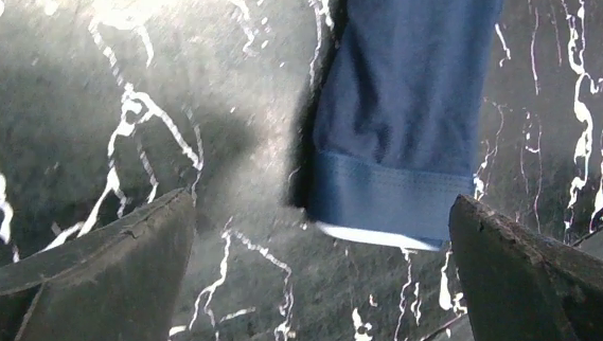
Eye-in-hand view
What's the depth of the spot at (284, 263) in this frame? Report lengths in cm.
That's 21.6 centimetres.
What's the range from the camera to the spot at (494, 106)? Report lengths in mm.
I'd estimate 268 millimetres.
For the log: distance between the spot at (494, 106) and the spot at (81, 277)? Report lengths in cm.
Roughly 24.7 centimetres.
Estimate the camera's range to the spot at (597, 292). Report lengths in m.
About 0.069 metres.
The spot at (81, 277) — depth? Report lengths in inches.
Somewhere near 3.3 inches.
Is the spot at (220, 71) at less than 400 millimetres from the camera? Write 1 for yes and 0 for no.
1
